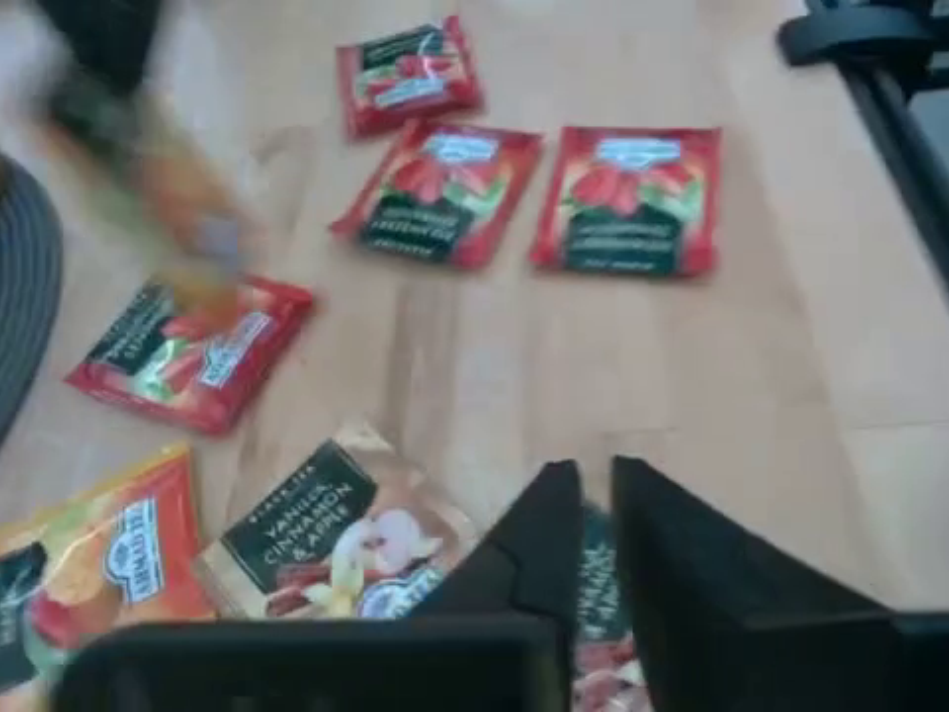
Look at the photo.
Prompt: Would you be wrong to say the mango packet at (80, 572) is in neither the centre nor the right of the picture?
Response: no

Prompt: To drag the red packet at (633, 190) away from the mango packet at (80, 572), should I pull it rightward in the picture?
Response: yes

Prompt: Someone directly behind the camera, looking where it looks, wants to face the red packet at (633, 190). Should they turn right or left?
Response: right

